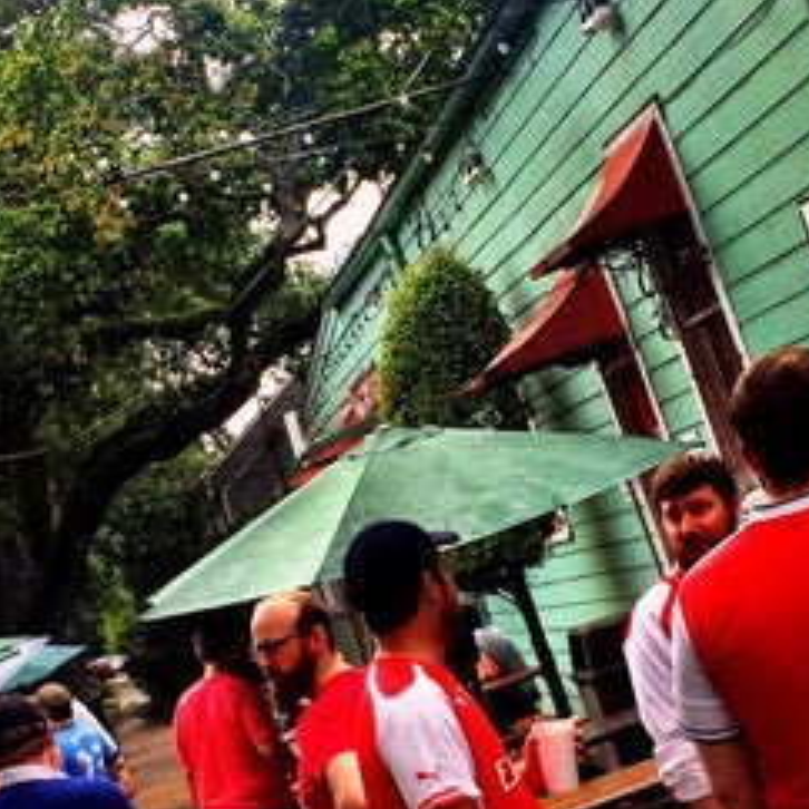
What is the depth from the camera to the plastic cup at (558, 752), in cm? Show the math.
Opposite edges: (551, 718), (570, 793)
Physical size parallel to the image plane ≈ 27.9 cm
Size in pixels = √((570 - 551)² + (793 - 718)²) = 77 px
Focal length ≈ 1730 px
Depth = focal length · physical size / size in pixels = 1730 · 27.9 / 77 = 626.8 cm
